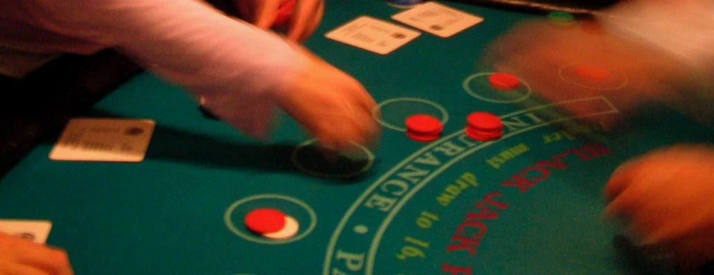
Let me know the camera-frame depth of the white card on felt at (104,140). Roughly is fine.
Roughly 105cm from the viewpoint.
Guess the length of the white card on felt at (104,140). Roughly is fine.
Approximately 10cm.
